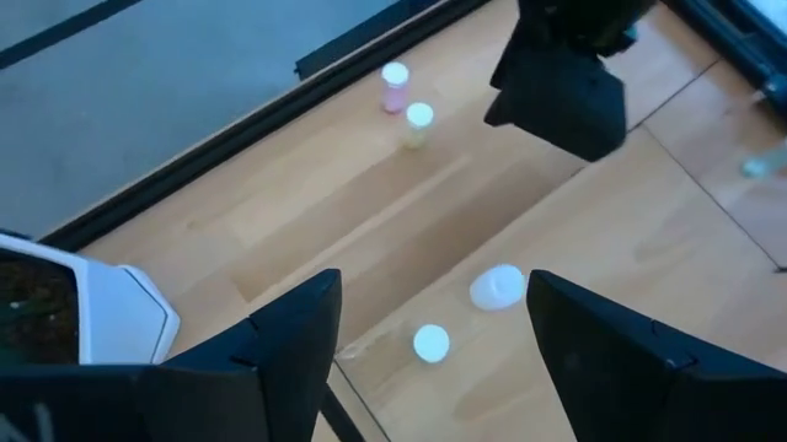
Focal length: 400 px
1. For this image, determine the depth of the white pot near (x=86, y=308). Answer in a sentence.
It's about 25.6cm away.
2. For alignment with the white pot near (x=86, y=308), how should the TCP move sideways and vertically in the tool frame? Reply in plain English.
21.3cm left and 8.4cm down to line up with the white pot near (x=86, y=308).
